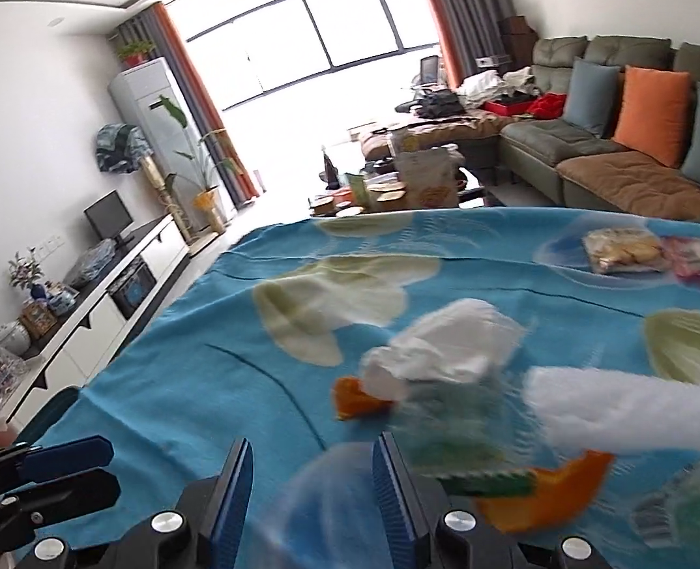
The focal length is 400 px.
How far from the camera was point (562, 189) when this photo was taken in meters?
1.499

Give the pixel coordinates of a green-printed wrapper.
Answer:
(463, 459)

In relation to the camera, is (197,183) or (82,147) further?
(197,183)

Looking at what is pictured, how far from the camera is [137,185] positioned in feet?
9.897

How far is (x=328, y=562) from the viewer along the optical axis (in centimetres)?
13.9

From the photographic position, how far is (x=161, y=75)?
291.2cm

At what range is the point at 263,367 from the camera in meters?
0.274

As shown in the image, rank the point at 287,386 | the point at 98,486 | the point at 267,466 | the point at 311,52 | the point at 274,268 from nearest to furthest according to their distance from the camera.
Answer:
the point at 98,486 → the point at 267,466 → the point at 287,386 → the point at 274,268 → the point at 311,52

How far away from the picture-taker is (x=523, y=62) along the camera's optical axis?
2749 mm

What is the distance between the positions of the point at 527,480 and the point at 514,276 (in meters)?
0.175

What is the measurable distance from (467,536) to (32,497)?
6.28 inches

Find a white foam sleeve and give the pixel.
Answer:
(660,414)

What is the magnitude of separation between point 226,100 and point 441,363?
201.97 inches

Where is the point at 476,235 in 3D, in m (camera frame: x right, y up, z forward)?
(0.111, 0.045, 0.341)

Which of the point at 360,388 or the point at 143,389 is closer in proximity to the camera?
the point at 360,388

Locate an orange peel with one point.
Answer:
[356, 399]

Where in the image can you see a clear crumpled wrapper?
(699, 510)

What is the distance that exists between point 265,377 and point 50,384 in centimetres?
179.6

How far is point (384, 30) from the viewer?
419.3cm

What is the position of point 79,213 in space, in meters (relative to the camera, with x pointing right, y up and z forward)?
(-1.837, 0.573, 2.304)

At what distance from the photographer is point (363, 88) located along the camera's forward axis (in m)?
4.553
